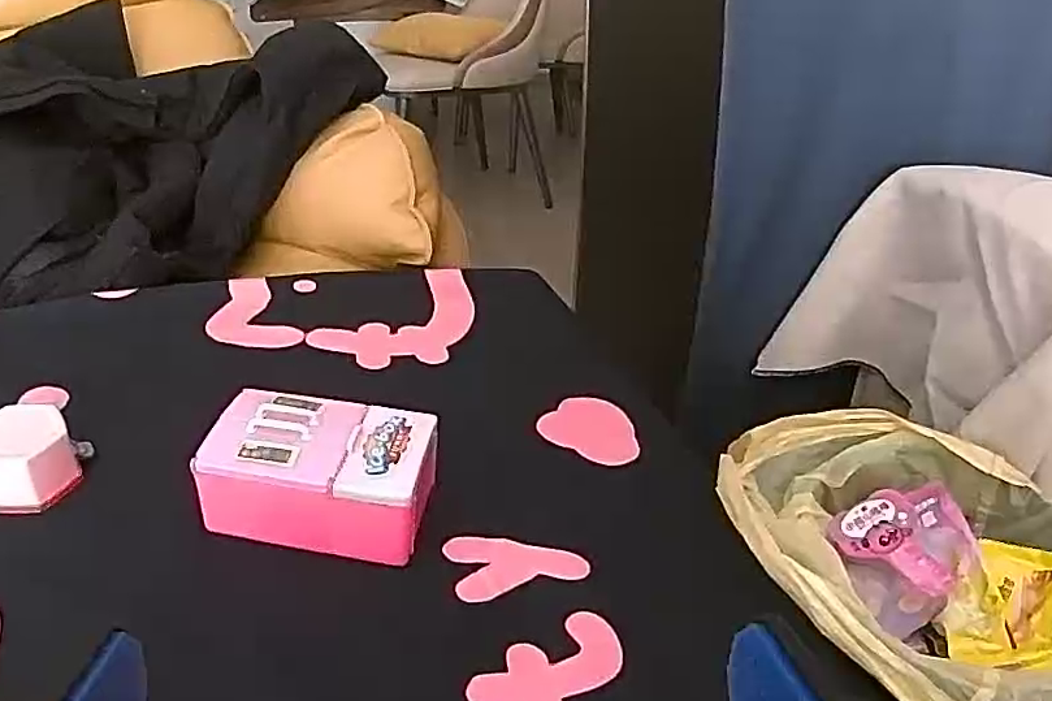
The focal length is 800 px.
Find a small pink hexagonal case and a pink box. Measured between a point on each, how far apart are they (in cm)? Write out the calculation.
Small pink hexagonal case: at (21, 457), depth ≈ 38.9 cm
Pink box: at (310, 479), depth ≈ 36.7 cm
Gap across the image ≈ 16.4 cm
Depth gap = 38.9 - 36.7 = 2.2 cm
Distance = sqrt(gap across the image^2 + depth gap^2) = sqrt(16.4^2 + 2.2^2) = 16.5 cm
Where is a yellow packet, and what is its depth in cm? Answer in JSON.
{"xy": [1021, 601], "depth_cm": 36.7}
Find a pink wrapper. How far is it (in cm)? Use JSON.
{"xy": [895, 535], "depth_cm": 37.6}
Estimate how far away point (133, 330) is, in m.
0.575
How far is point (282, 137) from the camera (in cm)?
69.3
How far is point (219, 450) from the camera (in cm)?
38.1
